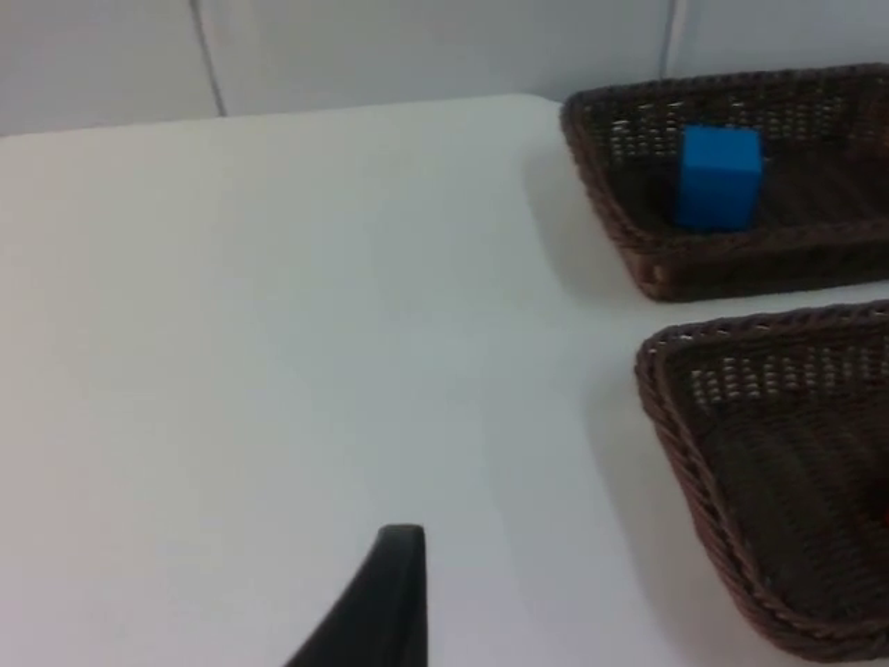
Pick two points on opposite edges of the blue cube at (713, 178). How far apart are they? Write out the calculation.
Actual size ≈ 5.1 cm
Endpoints: (681, 176), (760, 182)
Size in the image = sqrt((760 - 681)^2 + (182 - 176)^2) = 79 px
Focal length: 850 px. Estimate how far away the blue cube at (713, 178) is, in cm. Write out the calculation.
Distance from the camera = focal length * actual size / size in the image = 850 * 5.1 / 79 = 54.9 cm
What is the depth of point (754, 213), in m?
0.62
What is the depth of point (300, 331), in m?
0.57
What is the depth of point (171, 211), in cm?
65.8
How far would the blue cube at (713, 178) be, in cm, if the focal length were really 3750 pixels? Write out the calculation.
Distance from the camera = focal length * actual size / size in the image = 3750 * 5.1 / 79 = 242.1 cm
